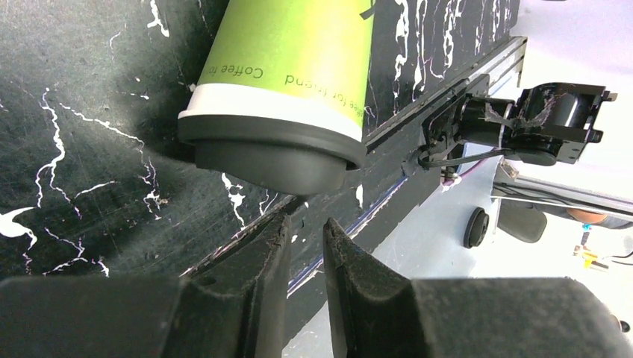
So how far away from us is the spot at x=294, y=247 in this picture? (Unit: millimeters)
268 millimeters
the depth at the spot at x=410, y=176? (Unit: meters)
0.390 meters
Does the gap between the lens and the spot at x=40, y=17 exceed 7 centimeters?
yes
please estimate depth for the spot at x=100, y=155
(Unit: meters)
0.146 meters
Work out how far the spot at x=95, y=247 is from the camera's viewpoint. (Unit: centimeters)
15.4 centimeters
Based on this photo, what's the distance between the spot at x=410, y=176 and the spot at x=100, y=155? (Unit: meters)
0.327 meters
